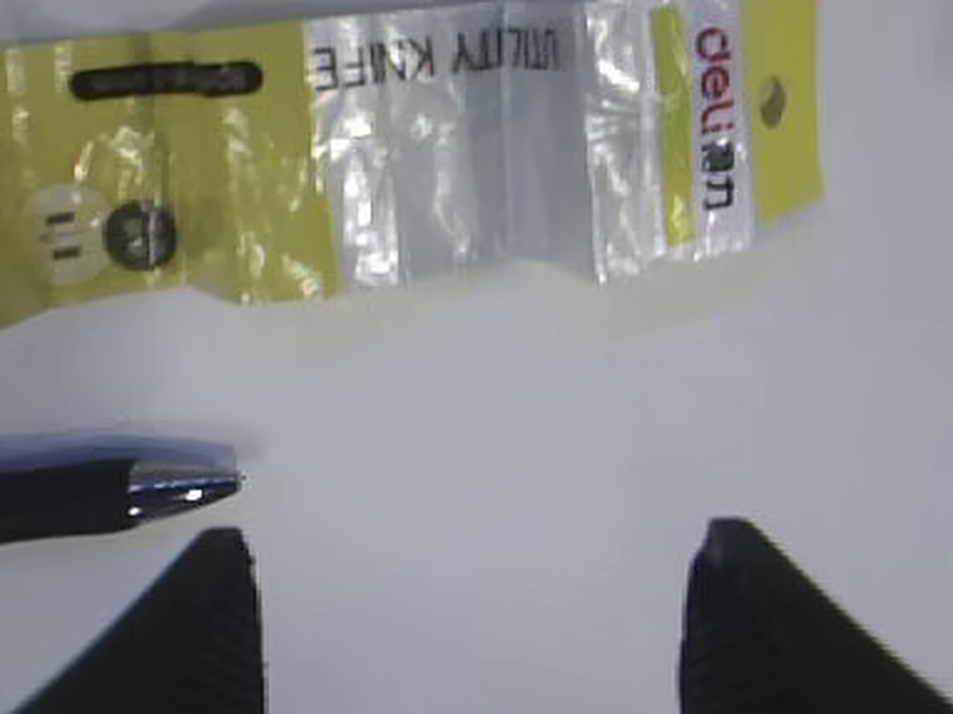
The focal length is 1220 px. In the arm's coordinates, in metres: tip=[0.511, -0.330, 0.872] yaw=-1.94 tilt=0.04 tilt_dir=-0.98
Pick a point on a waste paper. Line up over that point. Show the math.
Waste paper: at (347, 150)
Spot straight below the gripper: (444, 280)
Offset right in the picture ≈ -0.014 m
Offset up in the picture ≈ 0.025 m
Picture right, in the arm's axes = (cos(yaw), sin(yaw)) = (cos(-1.94), sin(-1.94)) = (-0.361, -0.933)
Picture up, in the arm's axes = (-sin(yaw), cos(yaw)) = (0.933, -0.361)
Move = offset right × picture right + offset up × picture up = -0.014 × (-0.361, -0.933) + 0.025 × (0.933, -0.361) = (0.028, 0.004) m
Goal = tip + move = (0.511, -0.330) + (0.028, 0.004) = (0.539, -0.326) m
Length of the move = √(0.028² + 0.004²) = 0.028 m
Already lined up (within 0.02 m)? 0.028 ≥ 0.02, so no
